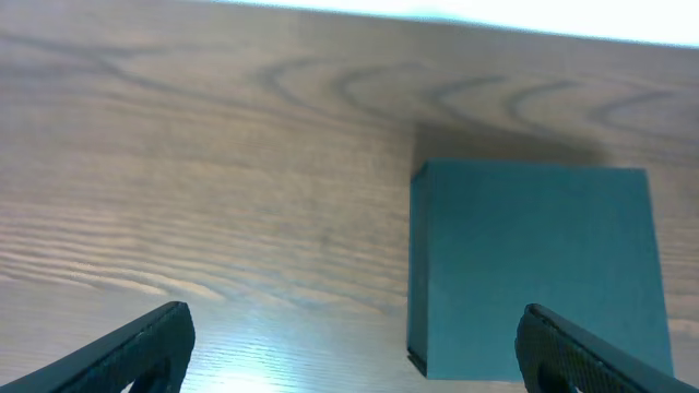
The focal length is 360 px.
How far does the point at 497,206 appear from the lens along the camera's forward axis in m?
0.306

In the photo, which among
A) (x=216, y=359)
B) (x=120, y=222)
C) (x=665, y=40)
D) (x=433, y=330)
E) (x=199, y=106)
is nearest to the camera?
(x=433, y=330)

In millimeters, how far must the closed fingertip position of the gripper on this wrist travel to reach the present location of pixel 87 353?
57

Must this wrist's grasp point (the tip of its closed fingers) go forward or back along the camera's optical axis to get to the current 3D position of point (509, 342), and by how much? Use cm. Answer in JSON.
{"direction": "forward", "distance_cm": 18.6}

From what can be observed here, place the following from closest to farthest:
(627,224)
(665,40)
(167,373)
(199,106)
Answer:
1. (167,373)
2. (627,224)
3. (199,106)
4. (665,40)

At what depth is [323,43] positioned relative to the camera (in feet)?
1.405

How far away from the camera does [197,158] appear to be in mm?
394

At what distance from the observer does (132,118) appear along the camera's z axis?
15.80 inches

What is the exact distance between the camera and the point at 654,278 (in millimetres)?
297

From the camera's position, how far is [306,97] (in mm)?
413

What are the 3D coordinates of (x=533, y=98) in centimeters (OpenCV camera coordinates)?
(21.7, -11.8, 42.1)

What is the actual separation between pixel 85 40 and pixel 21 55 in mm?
73

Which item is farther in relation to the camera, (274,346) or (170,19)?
(170,19)

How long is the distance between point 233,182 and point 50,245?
0.200 m

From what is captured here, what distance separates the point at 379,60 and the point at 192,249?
30.2cm

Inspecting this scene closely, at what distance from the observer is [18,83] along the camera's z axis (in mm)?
405

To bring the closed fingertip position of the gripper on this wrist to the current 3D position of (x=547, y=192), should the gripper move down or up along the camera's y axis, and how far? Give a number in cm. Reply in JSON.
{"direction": "up", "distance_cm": 3.8}

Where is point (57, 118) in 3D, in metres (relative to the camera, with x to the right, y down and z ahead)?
(-0.335, -0.090, 0.398)

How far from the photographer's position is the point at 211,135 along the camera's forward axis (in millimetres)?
400

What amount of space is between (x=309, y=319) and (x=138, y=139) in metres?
0.276

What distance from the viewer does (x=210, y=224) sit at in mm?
380

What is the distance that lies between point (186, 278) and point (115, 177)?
14.0 cm

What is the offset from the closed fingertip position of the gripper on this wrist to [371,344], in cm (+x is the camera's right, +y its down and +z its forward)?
(2.1, 11.7, 26.6)

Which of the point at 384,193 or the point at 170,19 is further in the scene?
the point at 170,19

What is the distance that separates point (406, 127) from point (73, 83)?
390 mm

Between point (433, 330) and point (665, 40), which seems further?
point (665, 40)

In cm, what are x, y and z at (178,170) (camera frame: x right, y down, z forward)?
(-19.2, -2.9, 39.1)
